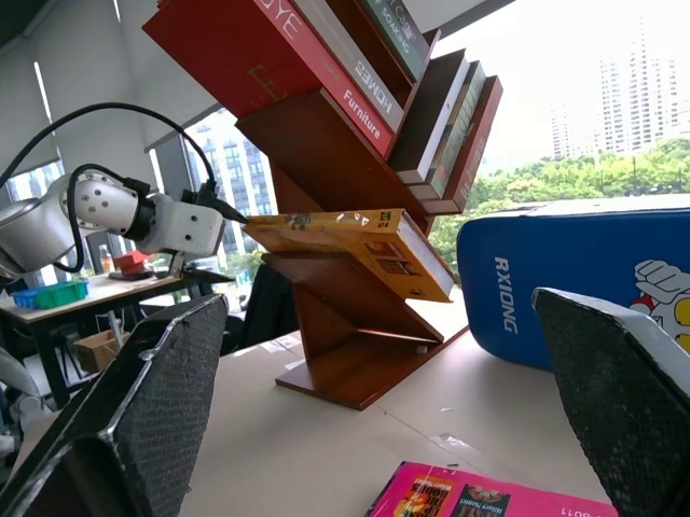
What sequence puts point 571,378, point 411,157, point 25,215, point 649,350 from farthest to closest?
point 411,157
point 25,215
point 571,378
point 649,350

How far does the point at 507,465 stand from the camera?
31.5 centimetres

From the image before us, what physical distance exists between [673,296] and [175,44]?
1.702 feet

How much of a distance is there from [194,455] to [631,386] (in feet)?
0.25

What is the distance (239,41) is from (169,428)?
1.369ft

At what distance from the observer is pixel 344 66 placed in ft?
1.45

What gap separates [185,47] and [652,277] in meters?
0.49

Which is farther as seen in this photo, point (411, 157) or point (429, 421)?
point (411, 157)

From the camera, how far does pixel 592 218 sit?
384mm

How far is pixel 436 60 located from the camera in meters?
0.57

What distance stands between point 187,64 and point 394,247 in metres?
0.30

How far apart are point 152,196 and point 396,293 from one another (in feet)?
0.96

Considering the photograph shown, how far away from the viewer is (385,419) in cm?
41.0

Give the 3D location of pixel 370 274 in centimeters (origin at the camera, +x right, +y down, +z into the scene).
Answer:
(3.6, 1.8, 47.9)

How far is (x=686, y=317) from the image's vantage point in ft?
1.12

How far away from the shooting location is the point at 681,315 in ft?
1.12

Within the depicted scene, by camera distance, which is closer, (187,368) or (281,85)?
(187,368)

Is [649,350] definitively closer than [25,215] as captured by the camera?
Yes

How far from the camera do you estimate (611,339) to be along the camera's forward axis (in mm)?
72

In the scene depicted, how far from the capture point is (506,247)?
45.3 centimetres

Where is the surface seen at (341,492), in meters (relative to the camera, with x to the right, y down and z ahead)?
(0.002, 0.181, 0.326)

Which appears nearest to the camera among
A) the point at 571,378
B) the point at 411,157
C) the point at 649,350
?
the point at 649,350

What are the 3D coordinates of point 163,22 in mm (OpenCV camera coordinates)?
(-172, -232, 414)
